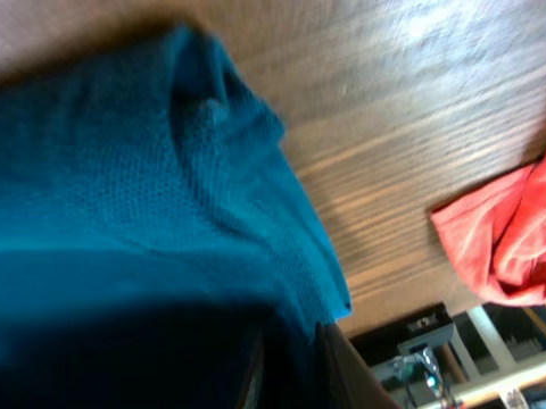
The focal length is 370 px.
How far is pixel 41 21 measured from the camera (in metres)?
0.08

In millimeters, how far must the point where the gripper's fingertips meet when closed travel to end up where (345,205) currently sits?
76

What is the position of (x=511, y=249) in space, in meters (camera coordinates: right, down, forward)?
(0.135, 0.026, 0.199)

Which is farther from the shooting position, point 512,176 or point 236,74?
point 512,176

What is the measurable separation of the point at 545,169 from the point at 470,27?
95 mm

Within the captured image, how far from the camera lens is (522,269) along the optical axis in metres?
0.23

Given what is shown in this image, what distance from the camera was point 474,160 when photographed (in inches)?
6.11

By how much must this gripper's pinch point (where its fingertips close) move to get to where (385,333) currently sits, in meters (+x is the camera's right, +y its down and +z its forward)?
(0.090, 0.077, 0.217)

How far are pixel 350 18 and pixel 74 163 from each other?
0.242 ft

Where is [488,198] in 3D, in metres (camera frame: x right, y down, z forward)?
(0.107, -0.003, 0.175)

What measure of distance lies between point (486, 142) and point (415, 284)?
0.14 metres

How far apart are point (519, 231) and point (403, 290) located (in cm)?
9.2

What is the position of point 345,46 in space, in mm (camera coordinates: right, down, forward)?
(20, -43, 100)

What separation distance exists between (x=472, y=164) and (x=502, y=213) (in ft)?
0.17

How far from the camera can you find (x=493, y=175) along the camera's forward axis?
6.62 inches

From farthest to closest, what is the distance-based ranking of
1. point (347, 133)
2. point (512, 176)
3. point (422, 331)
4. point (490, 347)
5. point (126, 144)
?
point (490, 347) → point (422, 331) → point (512, 176) → point (347, 133) → point (126, 144)

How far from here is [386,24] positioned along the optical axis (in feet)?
0.32

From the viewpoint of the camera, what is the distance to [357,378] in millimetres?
63

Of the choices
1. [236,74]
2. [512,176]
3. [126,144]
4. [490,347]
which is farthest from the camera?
[490,347]

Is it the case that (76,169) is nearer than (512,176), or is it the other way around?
(76,169)

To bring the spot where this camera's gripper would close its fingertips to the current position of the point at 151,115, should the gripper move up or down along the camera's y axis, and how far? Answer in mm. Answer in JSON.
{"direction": "up", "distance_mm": 52}

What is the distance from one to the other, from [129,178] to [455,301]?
1.046 ft

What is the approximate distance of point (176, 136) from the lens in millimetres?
74

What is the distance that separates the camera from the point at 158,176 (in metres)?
0.07

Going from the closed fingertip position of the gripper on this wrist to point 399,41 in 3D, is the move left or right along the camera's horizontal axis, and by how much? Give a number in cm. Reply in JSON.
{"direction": "right", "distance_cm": 2.9}

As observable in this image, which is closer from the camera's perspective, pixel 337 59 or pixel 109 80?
pixel 109 80

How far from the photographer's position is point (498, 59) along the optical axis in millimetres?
114
